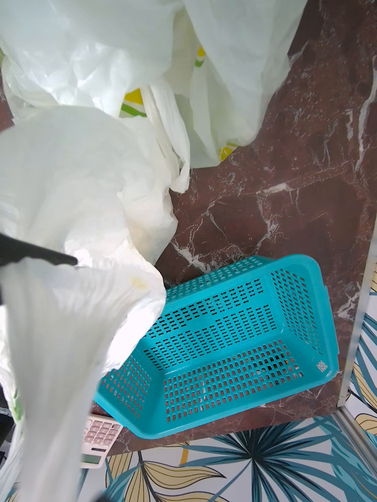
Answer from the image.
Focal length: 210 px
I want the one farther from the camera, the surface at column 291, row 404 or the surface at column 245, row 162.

surface at column 291, row 404

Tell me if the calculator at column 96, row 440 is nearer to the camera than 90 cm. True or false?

True.

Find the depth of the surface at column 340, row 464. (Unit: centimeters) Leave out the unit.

49.7

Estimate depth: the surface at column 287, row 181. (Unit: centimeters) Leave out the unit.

32.9

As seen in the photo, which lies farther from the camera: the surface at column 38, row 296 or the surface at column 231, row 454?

surface at column 231, row 454

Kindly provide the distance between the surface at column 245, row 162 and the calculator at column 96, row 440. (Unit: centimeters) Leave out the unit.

67.9

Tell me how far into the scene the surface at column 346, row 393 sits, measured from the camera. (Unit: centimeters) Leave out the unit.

56.0

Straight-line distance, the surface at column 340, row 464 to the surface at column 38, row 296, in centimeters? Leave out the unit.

79.3

